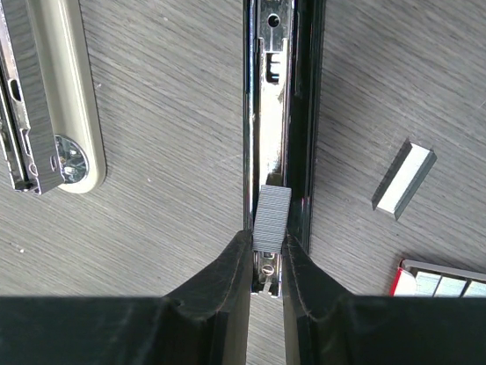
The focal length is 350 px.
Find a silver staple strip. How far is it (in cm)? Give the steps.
Location: (272, 212)
Opposite edges: (266, 251), (276, 186)
Size in the image = √((276 − 266)² + (251 − 186)²) = 66 px
True size ≈ 2.6 cm
Distance from the camera = focal length × true size ÷ size in the image = 350 × 2.6 ÷ 66 = 13.8 cm
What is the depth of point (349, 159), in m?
0.165
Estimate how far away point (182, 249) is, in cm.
20.9
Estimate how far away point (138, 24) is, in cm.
15.4
